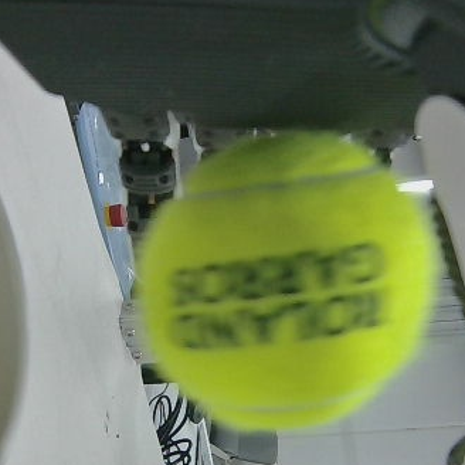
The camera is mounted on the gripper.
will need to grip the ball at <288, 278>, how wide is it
To grasp the ball at <288, 278>, the gripper must open about 1.9 in.
